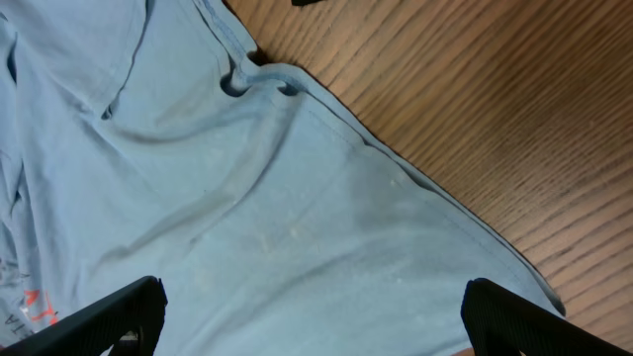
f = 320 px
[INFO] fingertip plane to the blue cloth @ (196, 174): 16.6 cm.
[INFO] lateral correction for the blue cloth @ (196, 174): Left.
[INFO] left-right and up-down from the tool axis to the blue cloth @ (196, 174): Left 9.7 cm; down 3.6 cm.
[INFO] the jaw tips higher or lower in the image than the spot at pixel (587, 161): Lower.
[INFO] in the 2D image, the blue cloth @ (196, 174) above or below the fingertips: Above.
